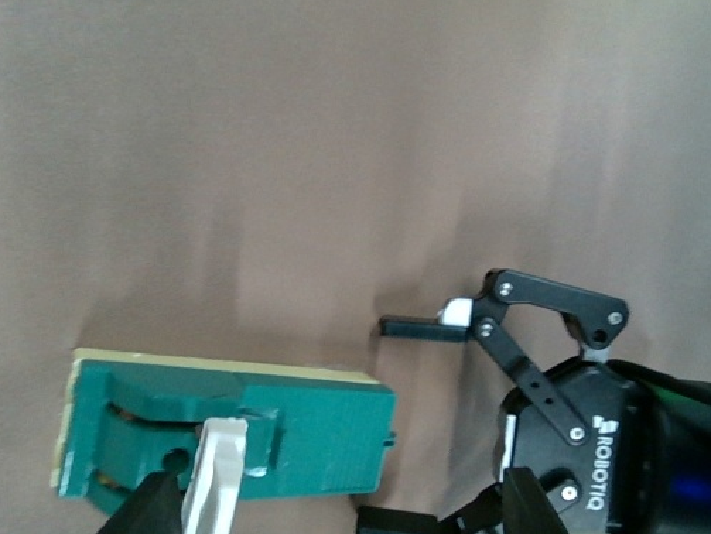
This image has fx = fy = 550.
Which sits further from the lens, the switch @ (307,425) or the lever @ (214,493)?

The switch

Which one is more in the foreground, the surface at (564,356) or the surface at (218,335)?

The surface at (218,335)

Estimate how far from the lens the surface at (207,247) is.

About 8.4 in

Out of the surface at (694,160) and the surface at (560,170), which is closer in?

The surface at (560,170)

Please report the distance between the lens and the surface at (96,390).

About 7.0 in

